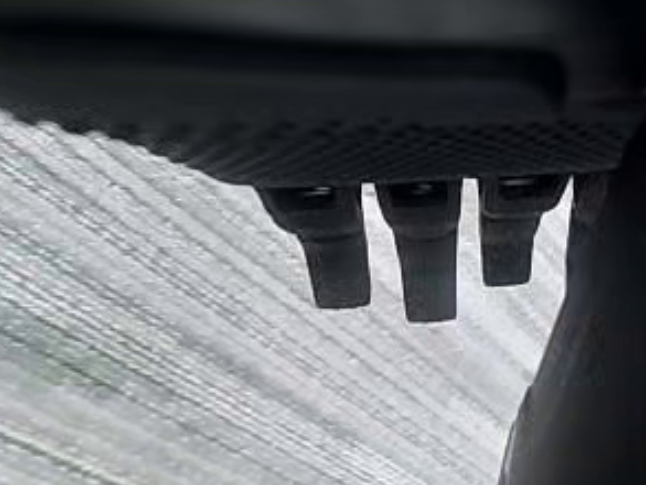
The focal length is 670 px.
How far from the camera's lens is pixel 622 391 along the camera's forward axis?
64 millimetres

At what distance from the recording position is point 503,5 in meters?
0.06

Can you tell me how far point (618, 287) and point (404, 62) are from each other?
32 mm

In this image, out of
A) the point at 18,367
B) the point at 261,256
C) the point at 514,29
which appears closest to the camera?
the point at 514,29

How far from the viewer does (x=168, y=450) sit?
12.85 inches

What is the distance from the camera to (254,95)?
7.0cm

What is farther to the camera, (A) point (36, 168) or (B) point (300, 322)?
(B) point (300, 322)

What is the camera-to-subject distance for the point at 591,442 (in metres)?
0.07

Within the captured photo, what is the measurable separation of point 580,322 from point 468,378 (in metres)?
0.41

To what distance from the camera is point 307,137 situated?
0.08m

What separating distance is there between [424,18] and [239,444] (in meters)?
0.32

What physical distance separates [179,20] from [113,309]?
10.65 inches

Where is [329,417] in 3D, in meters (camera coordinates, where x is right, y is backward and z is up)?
(0.005, -0.387, -0.098)

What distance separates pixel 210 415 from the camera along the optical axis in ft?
1.12

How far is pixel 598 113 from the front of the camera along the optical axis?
68mm

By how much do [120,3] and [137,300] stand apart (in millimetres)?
274

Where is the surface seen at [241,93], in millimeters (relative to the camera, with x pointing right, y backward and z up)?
(-8, -69, 15)

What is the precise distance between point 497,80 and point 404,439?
38.8cm

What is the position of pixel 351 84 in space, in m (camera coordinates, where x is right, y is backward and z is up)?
(0.003, -0.066, 0.015)

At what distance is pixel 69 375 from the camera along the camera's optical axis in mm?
304

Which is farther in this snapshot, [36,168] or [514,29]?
[36,168]

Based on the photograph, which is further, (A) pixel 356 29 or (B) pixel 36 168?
(B) pixel 36 168

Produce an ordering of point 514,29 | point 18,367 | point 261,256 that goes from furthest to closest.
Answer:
1. point 261,256
2. point 18,367
3. point 514,29
